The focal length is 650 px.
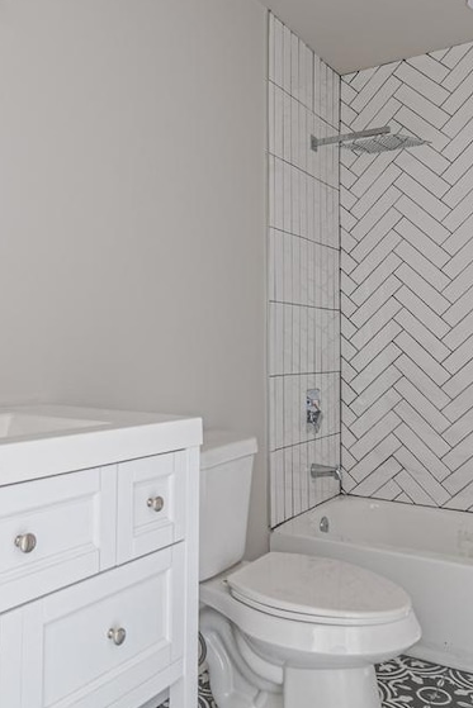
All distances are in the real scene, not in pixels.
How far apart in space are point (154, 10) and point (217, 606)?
1747mm

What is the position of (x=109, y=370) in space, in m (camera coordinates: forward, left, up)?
(1.76, 0.35, -0.04)

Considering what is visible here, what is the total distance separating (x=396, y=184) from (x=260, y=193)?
876 millimetres

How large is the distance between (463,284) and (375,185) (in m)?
0.64

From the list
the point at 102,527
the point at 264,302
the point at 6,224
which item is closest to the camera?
the point at 102,527

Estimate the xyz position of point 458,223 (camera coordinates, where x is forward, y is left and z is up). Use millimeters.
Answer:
(2950, -976, 578)

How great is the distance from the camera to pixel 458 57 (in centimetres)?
296

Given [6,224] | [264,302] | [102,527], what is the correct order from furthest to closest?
[264,302], [6,224], [102,527]

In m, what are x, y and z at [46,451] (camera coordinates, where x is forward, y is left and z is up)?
(0.92, 0.27, -0.14)

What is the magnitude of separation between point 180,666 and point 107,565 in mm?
326

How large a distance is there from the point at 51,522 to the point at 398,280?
2460 millimetres

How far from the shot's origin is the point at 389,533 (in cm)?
297

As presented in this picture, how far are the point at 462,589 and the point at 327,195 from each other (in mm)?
1815

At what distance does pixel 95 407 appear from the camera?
172 centimetres

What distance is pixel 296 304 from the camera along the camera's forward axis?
2828 mm

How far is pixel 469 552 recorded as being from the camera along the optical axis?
2.77 m

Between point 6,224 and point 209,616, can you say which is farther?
point 209,616

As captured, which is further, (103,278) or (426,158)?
(426,158)

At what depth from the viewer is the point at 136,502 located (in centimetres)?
110

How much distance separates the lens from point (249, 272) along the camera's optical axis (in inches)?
97.0

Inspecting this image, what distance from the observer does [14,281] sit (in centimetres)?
148

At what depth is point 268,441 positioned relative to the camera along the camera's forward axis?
8.42 feet

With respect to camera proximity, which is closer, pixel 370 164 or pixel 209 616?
pixel 209 616
